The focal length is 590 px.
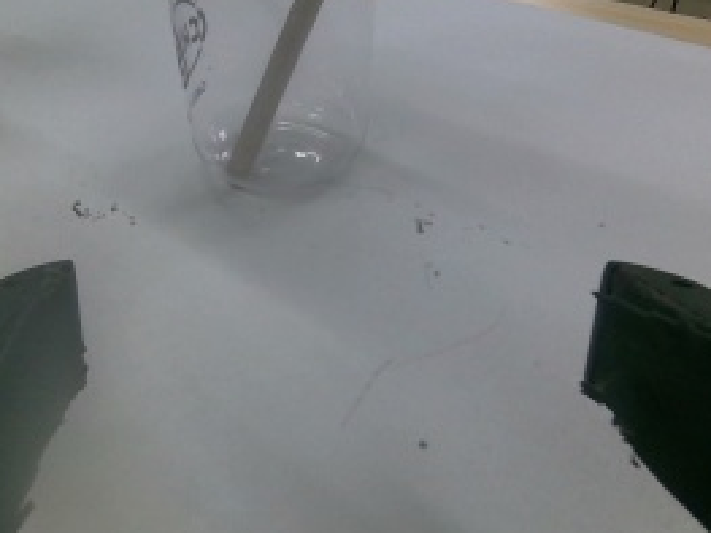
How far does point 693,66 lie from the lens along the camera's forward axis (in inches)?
12.57

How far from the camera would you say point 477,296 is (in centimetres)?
19.4

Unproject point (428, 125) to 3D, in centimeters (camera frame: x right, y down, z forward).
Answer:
(3.2, -6.4, 27.1)

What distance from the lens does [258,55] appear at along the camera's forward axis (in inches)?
7.13

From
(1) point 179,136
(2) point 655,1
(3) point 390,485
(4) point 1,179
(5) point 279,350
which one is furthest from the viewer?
(2) point 655,1

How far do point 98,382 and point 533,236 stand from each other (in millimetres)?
153

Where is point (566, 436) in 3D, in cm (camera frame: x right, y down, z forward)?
(5.3, 4.3, 15.8)

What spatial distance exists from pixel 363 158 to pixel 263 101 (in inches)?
2.61

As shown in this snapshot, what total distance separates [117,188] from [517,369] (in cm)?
16.4

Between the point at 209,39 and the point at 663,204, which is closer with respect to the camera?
the point at 209,39

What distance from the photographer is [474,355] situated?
176mm

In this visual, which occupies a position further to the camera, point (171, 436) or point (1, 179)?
point (1, 179)

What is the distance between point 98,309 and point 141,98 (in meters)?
0.146

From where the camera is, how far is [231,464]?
146 millimetres

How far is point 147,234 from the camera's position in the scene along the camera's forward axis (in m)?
0.209

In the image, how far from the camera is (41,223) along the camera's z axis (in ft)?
0.692

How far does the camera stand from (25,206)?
0.715 feet

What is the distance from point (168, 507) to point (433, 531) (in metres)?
0.062

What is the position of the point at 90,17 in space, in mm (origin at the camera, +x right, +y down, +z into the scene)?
(-177, -167, 369)

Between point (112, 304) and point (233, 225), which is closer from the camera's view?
point (112, 304)

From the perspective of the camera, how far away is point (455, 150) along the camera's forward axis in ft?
0.841

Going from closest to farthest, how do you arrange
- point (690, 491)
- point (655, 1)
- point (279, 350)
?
point (690, 491), point (279, 350), point (655, 1)

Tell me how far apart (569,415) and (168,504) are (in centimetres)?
10.5
